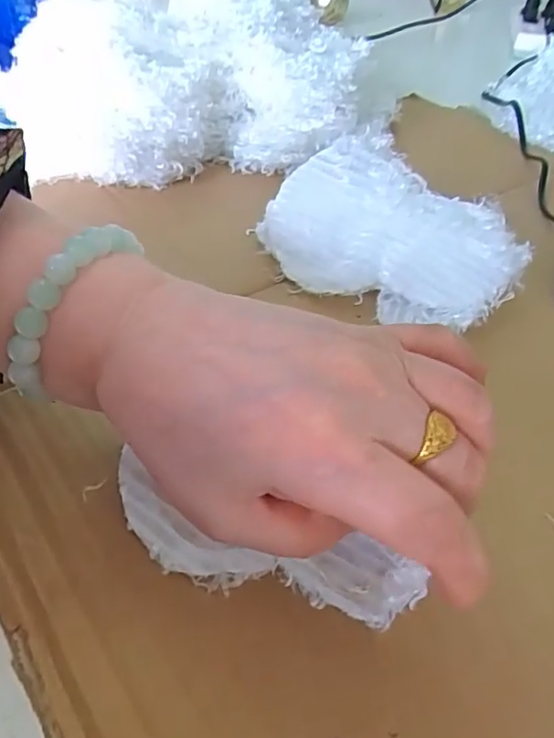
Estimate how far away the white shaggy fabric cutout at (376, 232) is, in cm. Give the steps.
Edge pixels: (288, 177), (498, 307)
Real span ≈ 14.3 cm
Span in pixels = √((498 − 288)² + (307 − 177)²) = 247 px
Focal length ≈ 570 px
Distance from the camera = focal length × real span / span in pixels = 570 × 14.3 / 247 = 33.0 cm
